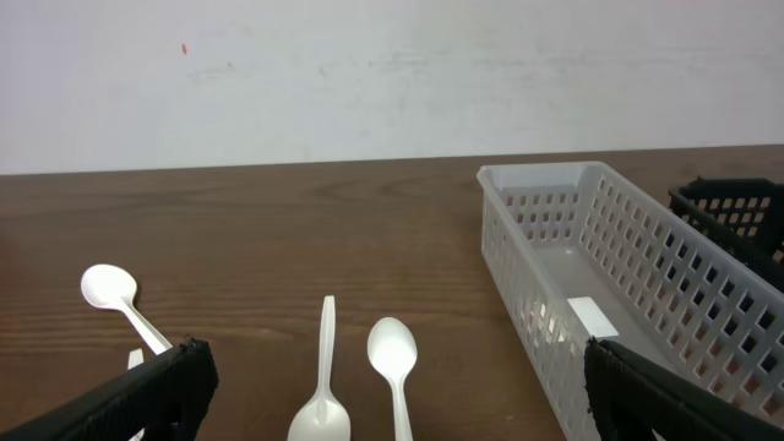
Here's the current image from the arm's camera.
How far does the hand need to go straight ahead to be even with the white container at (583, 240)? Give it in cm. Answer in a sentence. For the fingertips to be even with the white container at (583, 240), the arm must advance 29.4 cm.
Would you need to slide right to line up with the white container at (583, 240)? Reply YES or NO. YES.
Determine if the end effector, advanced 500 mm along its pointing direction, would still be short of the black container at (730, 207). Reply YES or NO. NO.
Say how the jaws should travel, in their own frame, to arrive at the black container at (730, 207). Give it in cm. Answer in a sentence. It's 31.9 cm right, 8.0 cm down and 27.2 cm forward in the gripper's frame.
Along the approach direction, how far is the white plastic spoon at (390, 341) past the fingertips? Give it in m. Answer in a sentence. The forward distance from the fingertips along the tool axis to the white plastic spoon at (390, 341) is 0.168 m.
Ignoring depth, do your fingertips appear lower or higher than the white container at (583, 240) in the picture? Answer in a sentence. The fingertips are lower in the picture.
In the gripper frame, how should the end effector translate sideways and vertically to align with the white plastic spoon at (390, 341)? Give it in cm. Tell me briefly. It's 0.4 cm left and 14.9 cm down.
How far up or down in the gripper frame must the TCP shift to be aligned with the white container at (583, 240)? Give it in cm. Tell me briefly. The gripper should go 12.8 cm down.
